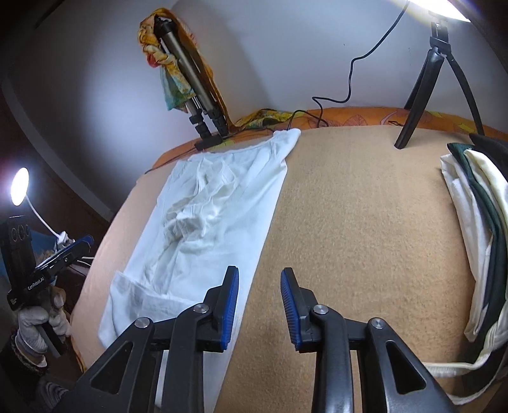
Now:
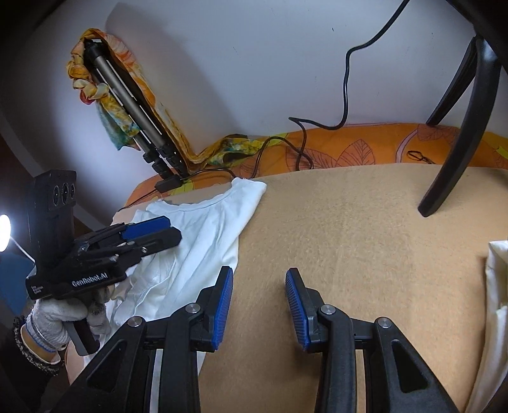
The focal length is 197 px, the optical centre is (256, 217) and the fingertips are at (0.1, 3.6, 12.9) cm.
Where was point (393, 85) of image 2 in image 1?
[380, 82]
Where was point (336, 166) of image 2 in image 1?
[343, 126]
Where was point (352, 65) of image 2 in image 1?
[355, 67]
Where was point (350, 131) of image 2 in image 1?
[351, 110]
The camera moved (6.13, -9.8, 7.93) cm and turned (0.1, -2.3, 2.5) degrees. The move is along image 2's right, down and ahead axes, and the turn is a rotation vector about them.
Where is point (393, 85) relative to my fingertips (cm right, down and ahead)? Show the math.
In image 1: (380, 82)
Lens distortion: too large to triangulate
Estimated depth ≈ 14.7 cm
Right of the camera ≈ 15.9 cm
Down from the camera ≈ -15.3 cm
Offset = (right, down, depth) − fingertips = (15.9, -15.3, 14.7) − (0.1, 3.6, 12.9) = (15.8, -18.9, 1.8) cm
Between the fingers? no
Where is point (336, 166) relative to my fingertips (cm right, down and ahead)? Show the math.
In image 1: (343, 126)
Lens distortion: too large to triangulate
Estimated depth ≈ 18.2 cm
Right of the camera ≈ 8.1 cm
Down from the camera ≈ -5.1 cm
Offset = (right, down, depth) − fingertips = (8.1, -5.1, 18.2) − (0.1, 3.6, 12.9) = (8.0, -8.7, 5.3) cm
Between the fingers? no
